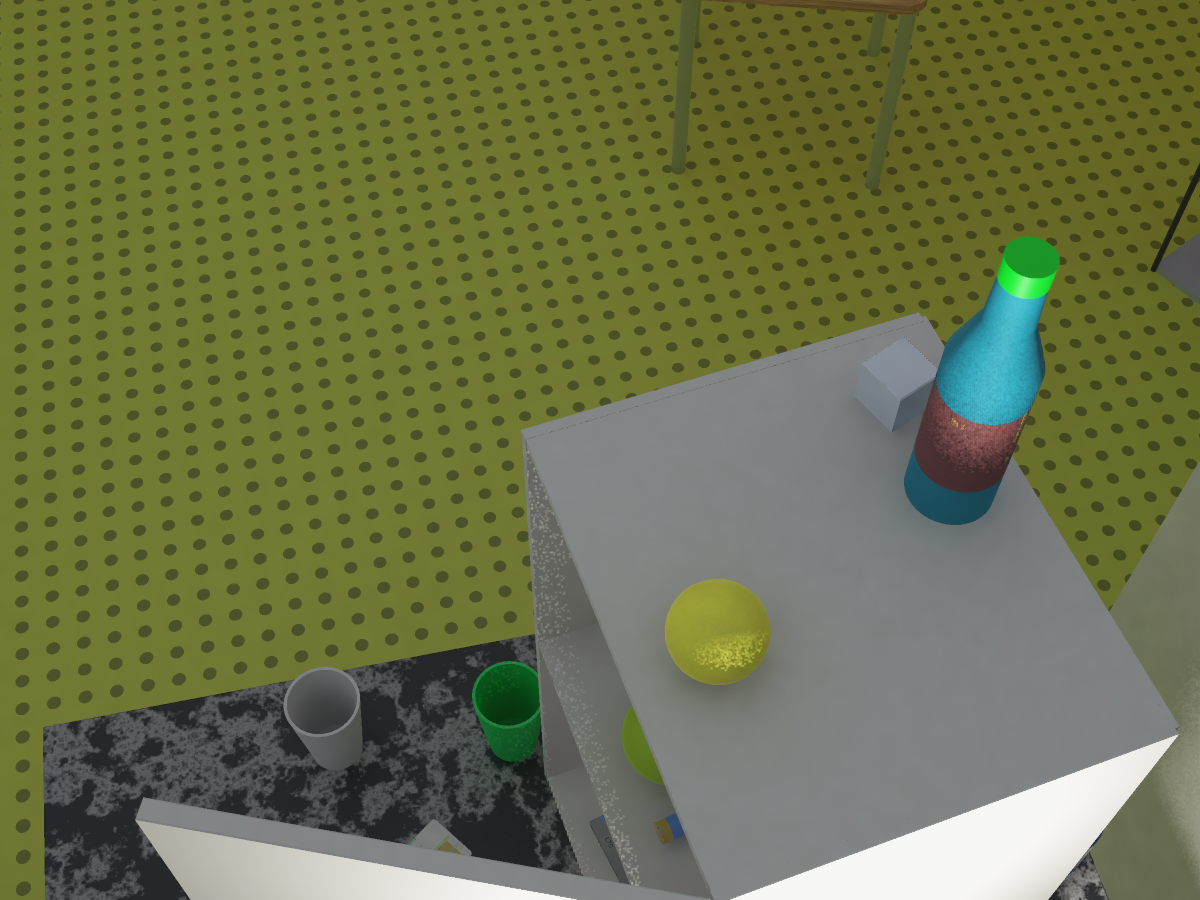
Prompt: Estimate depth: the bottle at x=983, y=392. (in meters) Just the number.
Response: 0.89

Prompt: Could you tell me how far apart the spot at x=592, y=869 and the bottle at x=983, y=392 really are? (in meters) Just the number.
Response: 0.78

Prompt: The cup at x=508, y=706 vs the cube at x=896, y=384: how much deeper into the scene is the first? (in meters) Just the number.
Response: 0.55

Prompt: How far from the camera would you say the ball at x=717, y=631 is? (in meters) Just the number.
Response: 0.89

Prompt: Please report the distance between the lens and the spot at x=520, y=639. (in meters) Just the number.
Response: 1.64

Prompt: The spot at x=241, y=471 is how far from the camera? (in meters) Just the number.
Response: 2.62

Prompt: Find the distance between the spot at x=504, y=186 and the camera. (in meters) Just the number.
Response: 2.99

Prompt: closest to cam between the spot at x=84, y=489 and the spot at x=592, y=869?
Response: spot at x=592, y=869

